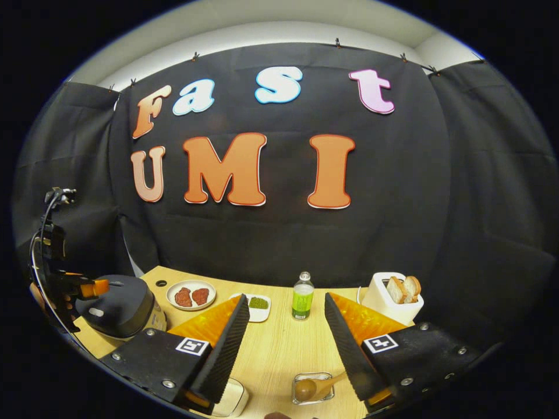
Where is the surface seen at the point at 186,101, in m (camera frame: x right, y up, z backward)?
(-0.417, 0.546, -0.619)

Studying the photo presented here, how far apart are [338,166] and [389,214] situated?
0.293 m

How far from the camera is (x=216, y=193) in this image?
0.707 m

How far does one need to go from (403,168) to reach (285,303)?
736 mm

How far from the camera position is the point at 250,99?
614 millimetres

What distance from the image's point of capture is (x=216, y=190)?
70.4 cm

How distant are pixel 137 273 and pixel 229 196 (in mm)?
1030

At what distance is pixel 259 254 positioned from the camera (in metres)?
0.738

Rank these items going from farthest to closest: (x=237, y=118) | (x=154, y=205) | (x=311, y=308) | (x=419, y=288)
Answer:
(x=154, y=205), (x=237, y=118), (x=311, y=308), (x=419, y=288)

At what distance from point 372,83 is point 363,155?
0.415m

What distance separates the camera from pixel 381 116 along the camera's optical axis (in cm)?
57.3

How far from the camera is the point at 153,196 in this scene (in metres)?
0.722

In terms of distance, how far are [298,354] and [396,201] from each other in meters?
0.681

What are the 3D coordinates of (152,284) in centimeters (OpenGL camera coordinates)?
(-57.7, -38.0, -63.4)

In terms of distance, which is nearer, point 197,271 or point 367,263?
point 367,263

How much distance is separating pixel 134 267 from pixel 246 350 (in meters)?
1.114

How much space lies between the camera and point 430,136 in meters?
0.557

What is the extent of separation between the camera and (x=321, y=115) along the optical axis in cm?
60.5

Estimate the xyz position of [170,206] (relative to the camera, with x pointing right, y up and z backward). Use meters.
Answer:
(-0.493, 0.016, -0.744)

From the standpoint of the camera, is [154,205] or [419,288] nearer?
[419,288]

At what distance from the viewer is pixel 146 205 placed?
2.499ft

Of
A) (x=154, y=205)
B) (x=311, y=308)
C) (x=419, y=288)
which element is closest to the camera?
(x=419, y=288)

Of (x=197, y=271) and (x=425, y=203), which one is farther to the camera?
(x=197, y=271)
